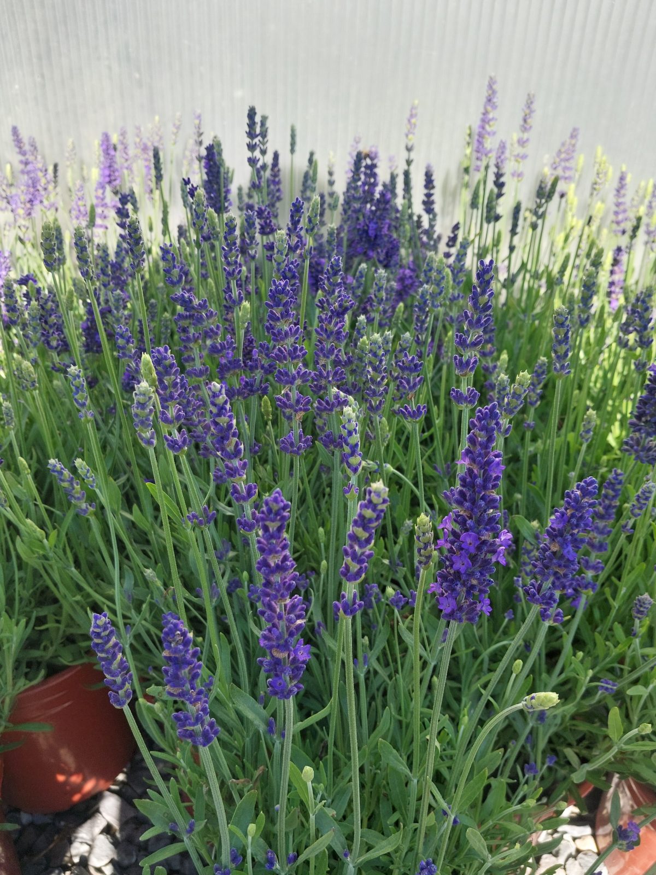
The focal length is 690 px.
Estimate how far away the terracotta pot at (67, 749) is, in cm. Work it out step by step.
Edge pixels: (2, 797), (131, 733)
Actual size ≈ 8.4 cm
Size in pixels = √((131 - 2)² + (797 - 733)²) = 144 px
Depth = focal length × actual size / size in pixels = 690 × 8.4 / 144 = 40.2 cm
